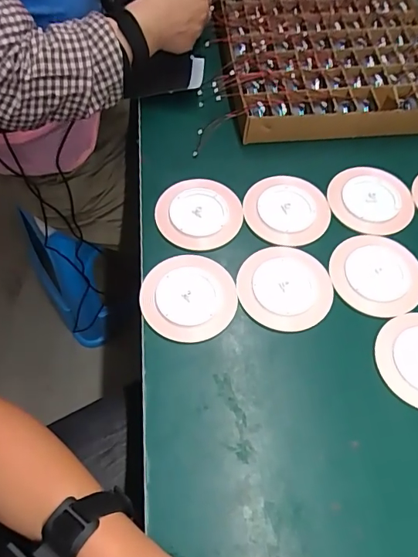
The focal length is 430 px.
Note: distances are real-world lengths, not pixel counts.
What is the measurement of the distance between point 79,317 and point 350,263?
0.773m

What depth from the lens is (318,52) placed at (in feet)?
2.043

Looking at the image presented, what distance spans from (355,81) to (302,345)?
0.375m

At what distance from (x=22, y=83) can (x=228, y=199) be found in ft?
0.835

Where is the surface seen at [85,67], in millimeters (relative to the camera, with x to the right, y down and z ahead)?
(-138, -233, 487)

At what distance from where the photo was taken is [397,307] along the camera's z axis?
464 mm

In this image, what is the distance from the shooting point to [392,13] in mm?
676

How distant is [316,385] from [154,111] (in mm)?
411

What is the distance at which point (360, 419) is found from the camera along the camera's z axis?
0.406m

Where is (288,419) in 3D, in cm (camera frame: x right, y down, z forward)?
(7.5, 13.4, 40.4)

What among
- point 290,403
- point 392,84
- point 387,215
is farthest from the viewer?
point 392,84

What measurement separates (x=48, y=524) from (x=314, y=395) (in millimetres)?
257

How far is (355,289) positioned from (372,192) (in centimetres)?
13.8

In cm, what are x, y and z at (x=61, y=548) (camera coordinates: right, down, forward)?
(-11.2, 20.6, 31.2)

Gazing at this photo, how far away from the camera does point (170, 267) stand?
0.472 metres

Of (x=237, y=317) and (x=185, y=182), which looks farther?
(x=185, y=182)

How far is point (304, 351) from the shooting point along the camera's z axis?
438mm

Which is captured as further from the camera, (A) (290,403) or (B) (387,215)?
(B) (387,215)

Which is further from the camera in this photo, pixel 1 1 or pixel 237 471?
pixel 1 1

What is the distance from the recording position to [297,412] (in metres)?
0.408

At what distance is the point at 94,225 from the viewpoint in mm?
787

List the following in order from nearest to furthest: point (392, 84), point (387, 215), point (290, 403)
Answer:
point (290, 403) → point (387, 215) → point (392, 84)

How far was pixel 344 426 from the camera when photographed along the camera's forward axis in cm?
40.2
